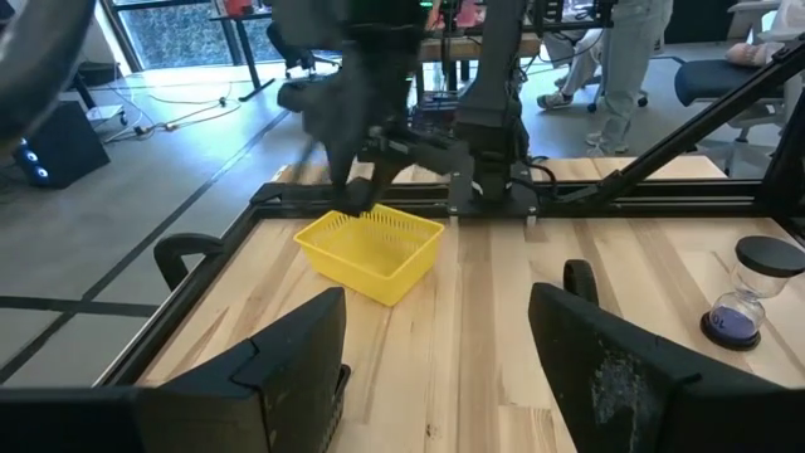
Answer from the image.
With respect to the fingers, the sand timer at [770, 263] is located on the right.
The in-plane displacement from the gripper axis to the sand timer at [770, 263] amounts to 28 centimeters to the right and 8 centimeters down.
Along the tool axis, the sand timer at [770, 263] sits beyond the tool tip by 20 centimeters.
